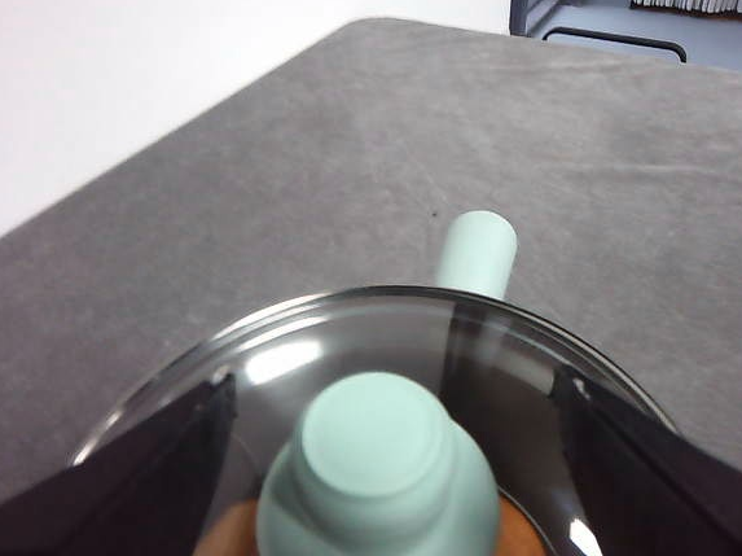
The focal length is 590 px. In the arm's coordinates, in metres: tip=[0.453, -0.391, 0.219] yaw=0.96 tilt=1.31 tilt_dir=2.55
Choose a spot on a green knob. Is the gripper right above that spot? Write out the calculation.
Green knob: at (378, 473)
Spot straight below the gripper: (400, 387)
Gap right in the picture: about -0.004 m
Gap up in the picture: about -0.021 m
Picture right, in the arm's axes = (cos(yaw), sin(yaw)) = (cos(0.96), sin(0.96)) = (0.574, 0.819)
Picture up, in the arm's axes = (-sin(yaw), cos(yaw)) = (-0.819, 0.574)
Move = gap right * picture right + gap up * picture up = -0.004 * (0.574, 0.819) + (-0.021) * (-0.819, 0.574) = (0.015, -0.015) m
Target = tip + move = (0.453, -0.391) + (0.015, -0.015) = (0.468, -0.406) m
Length of the move = sqrt(0.015^2 + (-0.015)^2) = 0.021 m
Lined up (within 0.02 m)? 0.021 >= 0.02, so no
